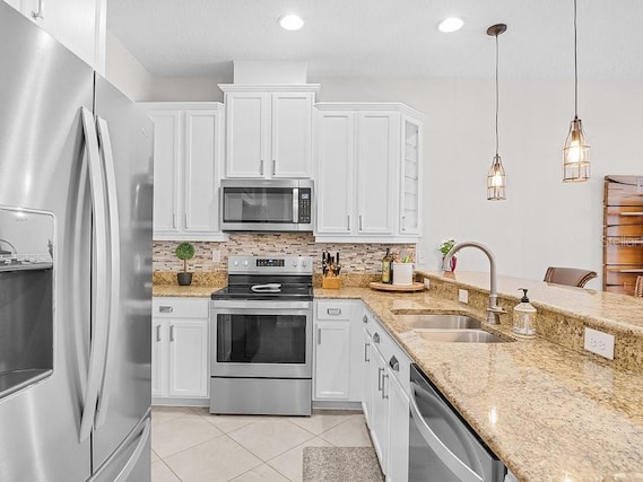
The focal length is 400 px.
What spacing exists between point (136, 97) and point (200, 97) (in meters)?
0.56

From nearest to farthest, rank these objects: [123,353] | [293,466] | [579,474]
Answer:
[579,474] < [123,353] < [293,466]

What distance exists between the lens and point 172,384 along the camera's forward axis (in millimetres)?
2945

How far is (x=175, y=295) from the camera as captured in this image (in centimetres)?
293

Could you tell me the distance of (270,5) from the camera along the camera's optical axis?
2.54 m

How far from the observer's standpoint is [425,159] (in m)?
3.79

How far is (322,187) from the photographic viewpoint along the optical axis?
3.31 meters

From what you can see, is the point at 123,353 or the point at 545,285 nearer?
the point at 123,353

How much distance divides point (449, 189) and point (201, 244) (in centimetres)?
232

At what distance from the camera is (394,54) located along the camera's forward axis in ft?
10.7

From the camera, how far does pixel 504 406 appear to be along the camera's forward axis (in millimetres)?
965

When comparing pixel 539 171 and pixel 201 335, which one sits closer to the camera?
pixel 201 335

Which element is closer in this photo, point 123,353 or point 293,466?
point 123,353

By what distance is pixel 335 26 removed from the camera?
2.81 m

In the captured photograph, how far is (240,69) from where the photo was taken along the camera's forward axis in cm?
334

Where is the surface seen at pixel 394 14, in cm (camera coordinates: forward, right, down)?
(266, 48, -149)

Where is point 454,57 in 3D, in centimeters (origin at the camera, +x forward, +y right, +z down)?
(332, 108, -149)

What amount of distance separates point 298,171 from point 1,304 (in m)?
2.64

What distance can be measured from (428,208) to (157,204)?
2389 millimetres

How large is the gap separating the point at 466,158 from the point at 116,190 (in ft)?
10.9

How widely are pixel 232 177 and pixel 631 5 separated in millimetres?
2904

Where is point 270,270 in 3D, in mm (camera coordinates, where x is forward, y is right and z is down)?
(3531, -450, 257)

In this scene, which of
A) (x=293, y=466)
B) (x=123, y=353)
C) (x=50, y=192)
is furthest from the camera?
(x=293, y=466)
